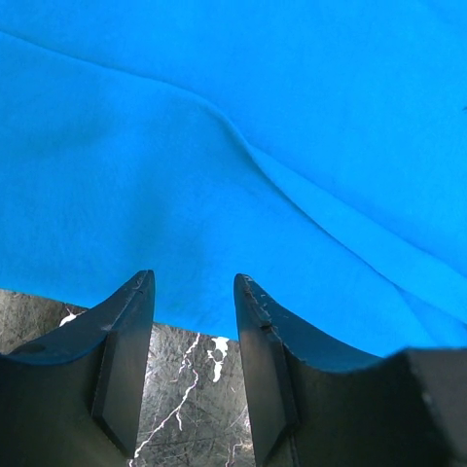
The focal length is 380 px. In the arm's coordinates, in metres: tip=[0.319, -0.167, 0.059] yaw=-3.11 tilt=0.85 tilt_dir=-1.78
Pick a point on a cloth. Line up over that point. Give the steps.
Cloth: at (310, 148)
Spot straight below the gripper: (170, 269)
Offset right in the image ≈ 0.078 m
Offset up in the image ≈ 0.067 m
Image right, in the arm's axes = (cos(yaw), sin(yaw)) = (cos(-3.11), sin(-3.11)) = (-1.000, -0.032)
Image up, in the arm's axes = (-sin(yaw), cos(yaw)) = (0.032, -1.000)
Move = offset right * image right + offset up * image up = 0.078 * (-1.000, -0.032) + 0.067 * (0.032, -1.000) = (-0.076, -0.069) m
New position = tip + move = (0.319, -0.167) + (-0.076, -0.069) = (0.243, -0.236) m
Length of the move = sqrt((-0.076)^2 + (-0.069)^2) = 0.103 m
Lined up before the move (within 0.02 m)? 0.103 >= 0.02, so no
